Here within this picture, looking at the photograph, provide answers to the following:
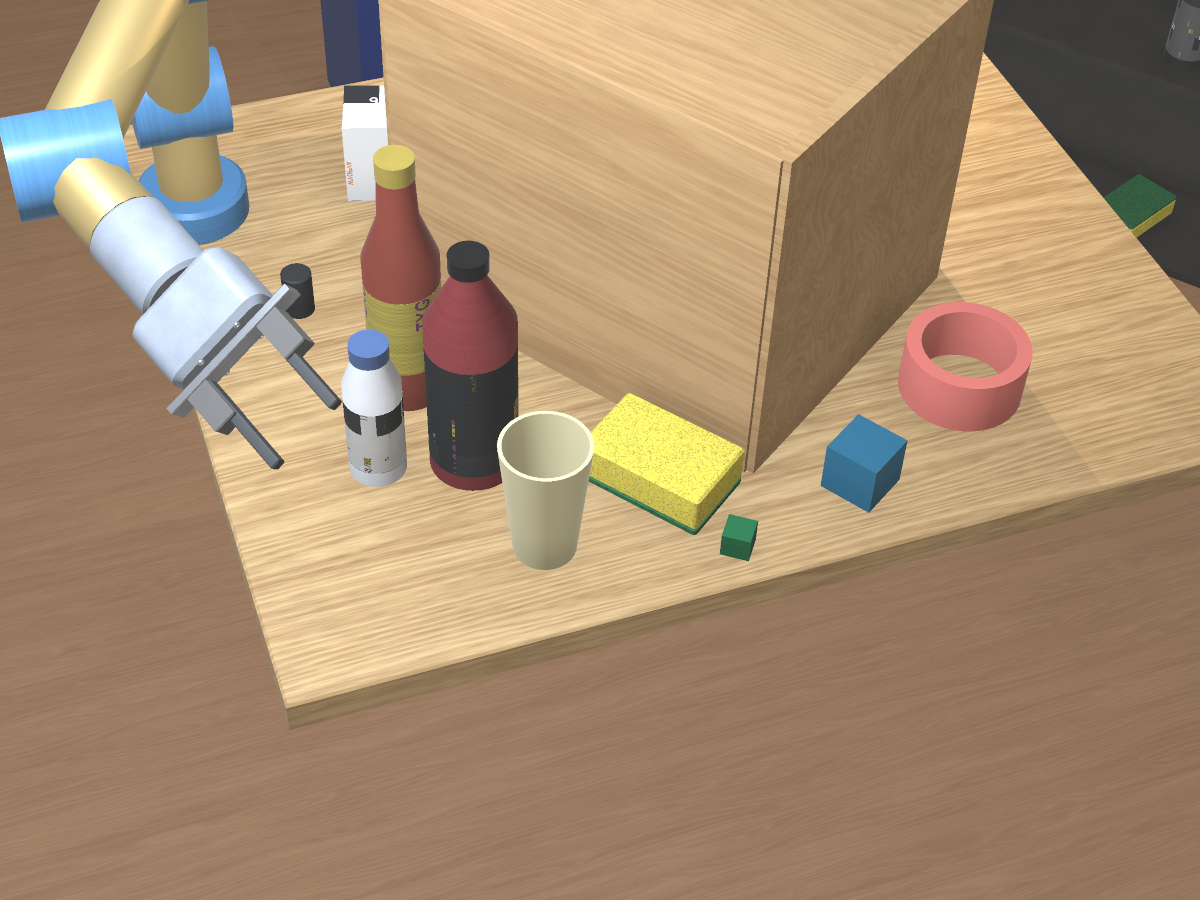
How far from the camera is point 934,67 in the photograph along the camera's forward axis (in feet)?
4.708

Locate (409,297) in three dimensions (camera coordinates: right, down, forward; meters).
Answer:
(-0.143, -0.115, 1.464)

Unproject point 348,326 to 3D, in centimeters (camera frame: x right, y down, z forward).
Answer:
(-20.9, -10.3, 161.7)

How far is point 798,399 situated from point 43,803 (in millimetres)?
1179

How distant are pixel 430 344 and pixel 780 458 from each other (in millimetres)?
304

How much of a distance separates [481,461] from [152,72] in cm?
37.0

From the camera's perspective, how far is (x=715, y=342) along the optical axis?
1444mm

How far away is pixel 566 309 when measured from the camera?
1.530 m

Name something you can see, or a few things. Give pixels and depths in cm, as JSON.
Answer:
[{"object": "sponge", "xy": [664, 463], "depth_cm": 146.9}, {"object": "cube", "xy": [863, 463], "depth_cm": 146.6}]

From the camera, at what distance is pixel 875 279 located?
5.069 ft

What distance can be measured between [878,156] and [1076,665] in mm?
1192

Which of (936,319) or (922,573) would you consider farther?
(922,573)

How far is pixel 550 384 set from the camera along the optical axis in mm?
1577

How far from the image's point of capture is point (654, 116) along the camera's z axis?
1.341 m

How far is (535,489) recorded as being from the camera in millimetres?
1366

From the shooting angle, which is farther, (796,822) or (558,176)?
(796,822)

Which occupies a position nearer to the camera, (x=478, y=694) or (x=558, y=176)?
(x=558, y=176)

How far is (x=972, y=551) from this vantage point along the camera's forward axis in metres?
2.563
